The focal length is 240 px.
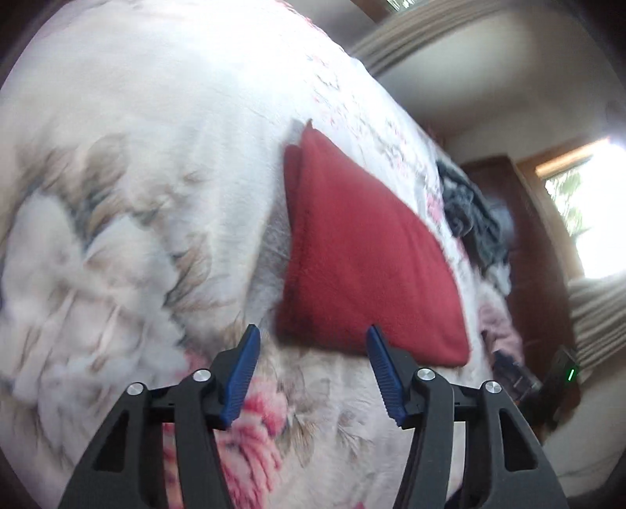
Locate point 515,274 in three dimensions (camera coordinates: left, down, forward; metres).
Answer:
(-1.188, 0.053, 1.027)

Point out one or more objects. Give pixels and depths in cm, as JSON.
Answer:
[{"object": "floral blanket", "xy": [137, 196], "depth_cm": 11.4}, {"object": "folded red cloth", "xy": [352, 255], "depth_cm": 24.3}]

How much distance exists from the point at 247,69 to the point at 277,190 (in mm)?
251

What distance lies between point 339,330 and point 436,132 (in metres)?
2.29

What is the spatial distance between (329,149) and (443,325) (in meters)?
0.35

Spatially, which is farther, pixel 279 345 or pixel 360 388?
pixel 360 388

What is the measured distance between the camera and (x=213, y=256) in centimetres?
14.3

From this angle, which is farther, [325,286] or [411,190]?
[411,190]

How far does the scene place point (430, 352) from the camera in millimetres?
320

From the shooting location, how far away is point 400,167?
1.996 ft

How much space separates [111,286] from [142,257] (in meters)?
0.03

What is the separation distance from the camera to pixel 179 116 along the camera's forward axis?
15.4 centimetres

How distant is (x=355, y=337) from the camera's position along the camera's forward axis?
0.21m

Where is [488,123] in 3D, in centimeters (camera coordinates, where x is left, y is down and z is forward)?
(-164.8, -132.1, 148.1)

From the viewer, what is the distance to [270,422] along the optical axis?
12.8 cm

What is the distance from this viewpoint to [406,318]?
29.1 centimetres

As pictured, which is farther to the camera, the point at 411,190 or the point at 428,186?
the point at 428,186

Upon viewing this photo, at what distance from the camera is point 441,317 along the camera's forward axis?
15.22 inches
